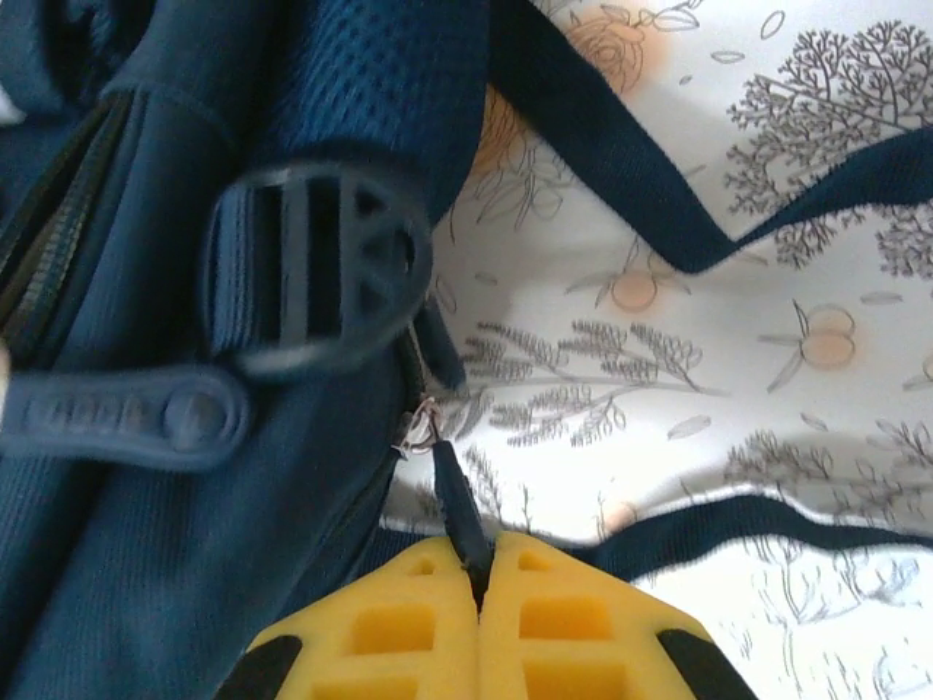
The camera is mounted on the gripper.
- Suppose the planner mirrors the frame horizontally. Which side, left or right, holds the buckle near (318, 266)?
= right
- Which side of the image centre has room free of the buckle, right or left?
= right
